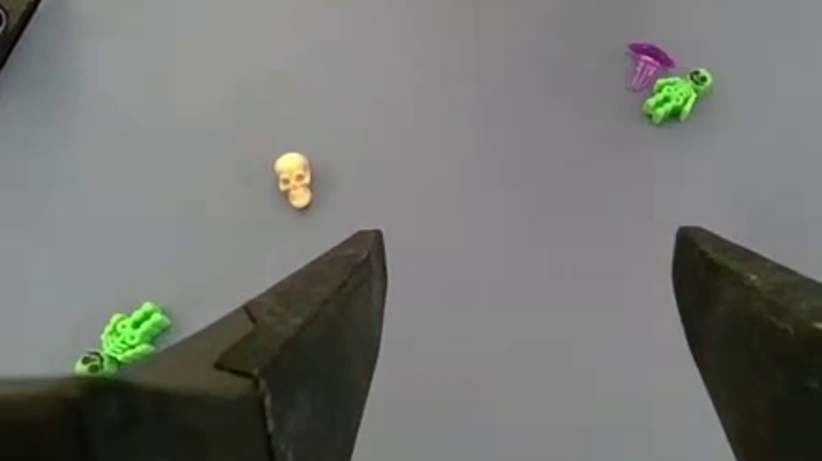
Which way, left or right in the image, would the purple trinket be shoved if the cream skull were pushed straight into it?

right

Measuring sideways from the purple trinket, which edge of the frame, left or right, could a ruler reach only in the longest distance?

left

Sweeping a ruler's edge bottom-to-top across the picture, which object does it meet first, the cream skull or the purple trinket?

the cream skull

